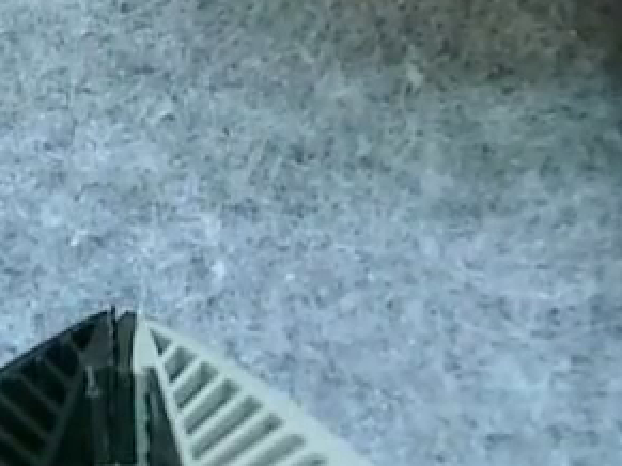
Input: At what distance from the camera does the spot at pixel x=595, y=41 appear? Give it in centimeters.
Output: Estimated at 12.8 cm.
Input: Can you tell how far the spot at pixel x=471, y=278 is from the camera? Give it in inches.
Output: Close to 5.0 in.
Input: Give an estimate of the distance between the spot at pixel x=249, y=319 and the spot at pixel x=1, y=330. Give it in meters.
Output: That's roughly 0.033 m.
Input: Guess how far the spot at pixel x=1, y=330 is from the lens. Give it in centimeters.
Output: Depth: 12.3 cm.
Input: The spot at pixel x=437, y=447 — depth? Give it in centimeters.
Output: The spot at pixel x=437, y=447 sits about 12.9 cm away.
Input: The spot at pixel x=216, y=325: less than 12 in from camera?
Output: Yep
